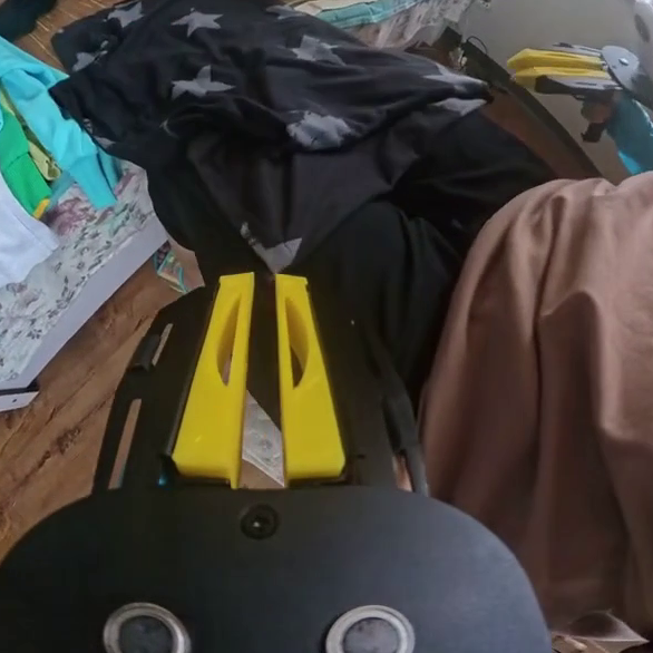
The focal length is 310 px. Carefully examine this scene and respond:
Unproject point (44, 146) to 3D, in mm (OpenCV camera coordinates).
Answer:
(-295, -182, 205)

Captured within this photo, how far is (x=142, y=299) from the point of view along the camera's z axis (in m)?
0.764

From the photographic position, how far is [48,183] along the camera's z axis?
23.4 centimetres

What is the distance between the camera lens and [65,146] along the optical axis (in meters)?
0.214

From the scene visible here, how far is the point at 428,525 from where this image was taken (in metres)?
0.054

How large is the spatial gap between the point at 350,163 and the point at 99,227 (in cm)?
40.8

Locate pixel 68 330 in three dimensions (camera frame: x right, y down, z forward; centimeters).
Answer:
(-60.9, 3.3, 59.1)

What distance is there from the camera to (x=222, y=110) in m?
0.223

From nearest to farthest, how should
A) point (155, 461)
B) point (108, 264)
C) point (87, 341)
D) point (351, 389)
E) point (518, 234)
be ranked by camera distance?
point (155, 461), point (351, 389), point (518, 234), point (108, 264), point (87, 341)

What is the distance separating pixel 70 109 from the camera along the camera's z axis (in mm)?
210

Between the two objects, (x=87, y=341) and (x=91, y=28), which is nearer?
(x=91, y=28)

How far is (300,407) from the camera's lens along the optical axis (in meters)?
0.077

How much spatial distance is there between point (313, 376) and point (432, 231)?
20.5cm

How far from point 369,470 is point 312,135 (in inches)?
10.07

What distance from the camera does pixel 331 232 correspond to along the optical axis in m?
0.216

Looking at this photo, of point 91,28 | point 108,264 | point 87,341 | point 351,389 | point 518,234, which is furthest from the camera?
point 87,341

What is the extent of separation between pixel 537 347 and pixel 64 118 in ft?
1.524

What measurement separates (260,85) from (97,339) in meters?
0.783

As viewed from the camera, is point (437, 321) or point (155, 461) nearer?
point (155, 461)

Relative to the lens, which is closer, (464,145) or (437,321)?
(437,321)

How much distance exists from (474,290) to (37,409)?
3.433ft

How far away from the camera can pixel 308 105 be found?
244 millimetres

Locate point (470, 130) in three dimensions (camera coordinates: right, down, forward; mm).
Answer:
(156, -189, 266)
